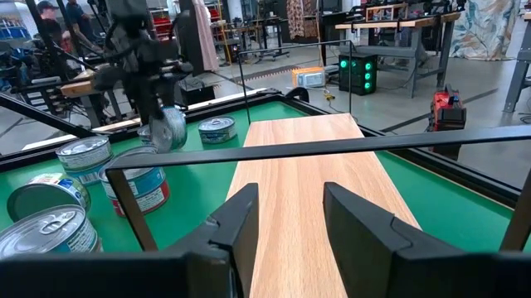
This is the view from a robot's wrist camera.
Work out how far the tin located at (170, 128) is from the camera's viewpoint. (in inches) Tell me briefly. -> About 19.4 inches.
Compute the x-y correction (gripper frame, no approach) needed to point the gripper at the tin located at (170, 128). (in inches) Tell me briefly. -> It's 7.2 inches to the left and 3.3 inches down.
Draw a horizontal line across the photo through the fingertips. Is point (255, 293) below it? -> Yes.
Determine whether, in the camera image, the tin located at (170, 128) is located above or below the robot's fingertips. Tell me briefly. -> In the camera image, the tin located at (170, 128) is above the robot's fingertips.
